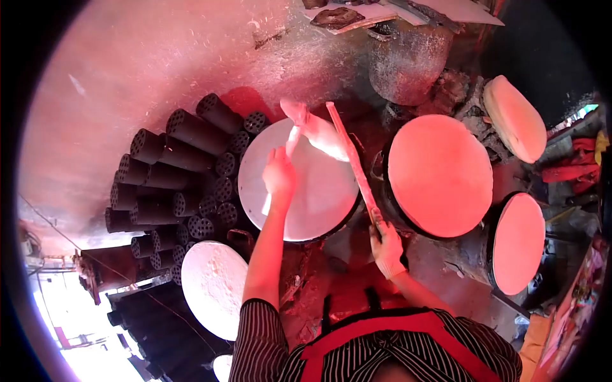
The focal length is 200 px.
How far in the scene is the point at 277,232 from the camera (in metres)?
0.412

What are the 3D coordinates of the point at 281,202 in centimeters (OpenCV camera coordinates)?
(-8.3, 1.4, 43.5)

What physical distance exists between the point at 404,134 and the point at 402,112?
0.521m

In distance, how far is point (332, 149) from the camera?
526 mm

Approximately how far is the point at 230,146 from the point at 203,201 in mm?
262

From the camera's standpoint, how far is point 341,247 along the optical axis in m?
1.380

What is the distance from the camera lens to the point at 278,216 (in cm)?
42.3

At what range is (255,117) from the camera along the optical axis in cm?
73.5

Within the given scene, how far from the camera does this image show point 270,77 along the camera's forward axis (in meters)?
0.795

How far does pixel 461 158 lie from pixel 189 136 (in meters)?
0.917

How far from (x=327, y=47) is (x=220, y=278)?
1.077 metres

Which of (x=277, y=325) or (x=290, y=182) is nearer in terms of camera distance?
(x=277, y=325)

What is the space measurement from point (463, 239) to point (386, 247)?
0.542 m

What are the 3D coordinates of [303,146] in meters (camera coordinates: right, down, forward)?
(-0.042, -0.145, 0.559)

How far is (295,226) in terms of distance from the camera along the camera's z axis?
54.7 cm

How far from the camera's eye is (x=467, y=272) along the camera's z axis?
651mm

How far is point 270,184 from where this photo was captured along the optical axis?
45.4 centimetres

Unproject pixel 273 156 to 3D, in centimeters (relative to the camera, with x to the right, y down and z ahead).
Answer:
(-10.6, -9.4, 45.3)

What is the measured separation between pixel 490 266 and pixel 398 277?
409 mm
